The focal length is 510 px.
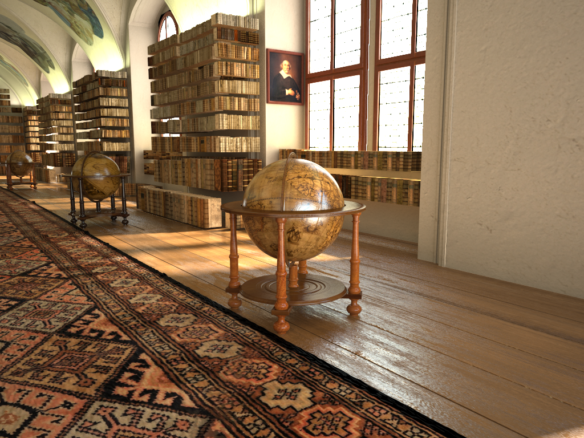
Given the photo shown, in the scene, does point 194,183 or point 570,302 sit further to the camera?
point 194,183

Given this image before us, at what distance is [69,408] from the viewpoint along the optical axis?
9.36 feet

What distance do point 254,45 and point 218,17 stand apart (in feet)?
3.45

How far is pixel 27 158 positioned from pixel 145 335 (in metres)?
17.3

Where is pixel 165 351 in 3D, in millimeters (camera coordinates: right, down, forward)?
(-911, 883, 3647)

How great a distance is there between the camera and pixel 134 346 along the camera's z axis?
148 inches

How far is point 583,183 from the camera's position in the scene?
194 inches

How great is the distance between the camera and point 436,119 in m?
6.39

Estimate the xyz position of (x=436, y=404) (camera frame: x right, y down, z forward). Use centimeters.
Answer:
(84, 102, 294)

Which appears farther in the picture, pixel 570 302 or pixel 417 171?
pixel 417 171

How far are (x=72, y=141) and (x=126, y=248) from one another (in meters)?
17.3

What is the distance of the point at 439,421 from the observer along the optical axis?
276cm

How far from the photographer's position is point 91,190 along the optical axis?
31.4 feet

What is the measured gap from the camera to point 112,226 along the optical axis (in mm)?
9796

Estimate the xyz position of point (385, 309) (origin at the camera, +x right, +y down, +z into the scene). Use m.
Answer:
(0.86, 0.75, 4.69)

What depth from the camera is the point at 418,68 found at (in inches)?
302

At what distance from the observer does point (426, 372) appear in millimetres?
3361

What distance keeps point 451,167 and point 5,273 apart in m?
5.45

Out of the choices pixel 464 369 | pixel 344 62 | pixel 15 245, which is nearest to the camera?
pixel 464 369

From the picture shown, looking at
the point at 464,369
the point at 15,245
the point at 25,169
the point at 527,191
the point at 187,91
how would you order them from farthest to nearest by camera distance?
the point at 25,169, the point at 187,91, the point at 15,245, the point at 527,191, the point at 464,369

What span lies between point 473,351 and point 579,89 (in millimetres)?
2896

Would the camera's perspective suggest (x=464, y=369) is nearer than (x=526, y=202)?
Yes

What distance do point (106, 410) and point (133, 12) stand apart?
15.0m
